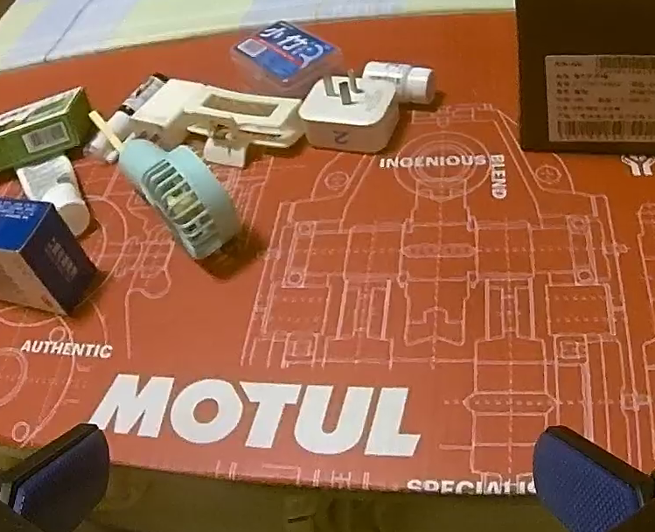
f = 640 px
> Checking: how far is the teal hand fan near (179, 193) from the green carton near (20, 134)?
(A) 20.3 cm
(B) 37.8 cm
(A)
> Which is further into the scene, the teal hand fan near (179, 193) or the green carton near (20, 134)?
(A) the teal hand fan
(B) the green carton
(B)
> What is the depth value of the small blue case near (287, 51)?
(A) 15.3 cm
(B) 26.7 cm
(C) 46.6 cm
(C)
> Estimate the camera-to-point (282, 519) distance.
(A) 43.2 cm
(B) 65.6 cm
(B)
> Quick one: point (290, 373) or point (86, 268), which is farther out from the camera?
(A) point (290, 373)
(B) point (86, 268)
(B)
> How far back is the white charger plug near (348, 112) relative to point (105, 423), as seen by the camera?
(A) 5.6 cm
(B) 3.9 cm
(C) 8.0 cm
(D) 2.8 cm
(C)
